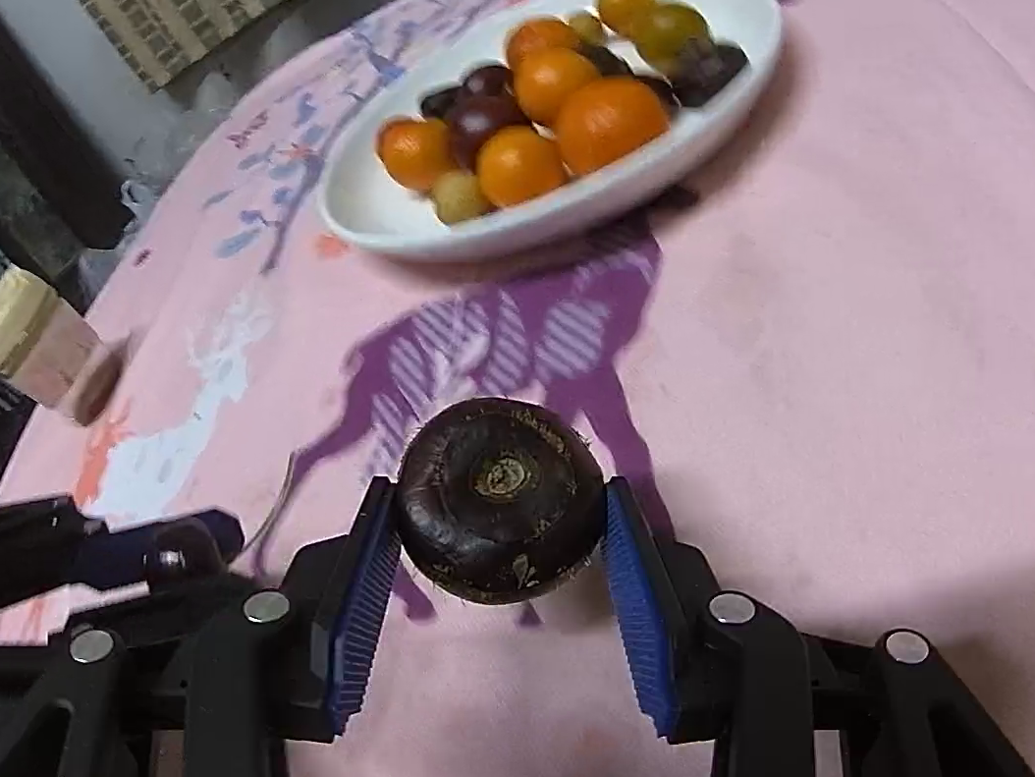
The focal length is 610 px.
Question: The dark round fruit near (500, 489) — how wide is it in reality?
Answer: 4.1cm.

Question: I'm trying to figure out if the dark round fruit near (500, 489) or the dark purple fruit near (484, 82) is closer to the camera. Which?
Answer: The dark round fruit.

